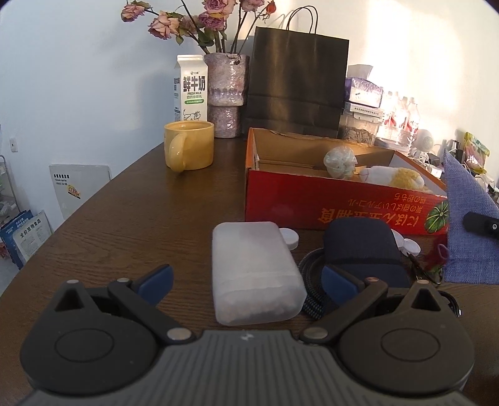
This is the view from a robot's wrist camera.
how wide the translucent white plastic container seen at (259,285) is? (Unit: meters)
0.062 meters.
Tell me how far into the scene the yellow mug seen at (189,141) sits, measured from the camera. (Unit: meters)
0.381 meters.
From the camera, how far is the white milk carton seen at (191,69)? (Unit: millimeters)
485 millimeters.
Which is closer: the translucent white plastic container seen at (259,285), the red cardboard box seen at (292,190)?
The translucent white plastic container.
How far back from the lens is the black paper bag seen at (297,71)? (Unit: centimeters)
52.5 centimeters.
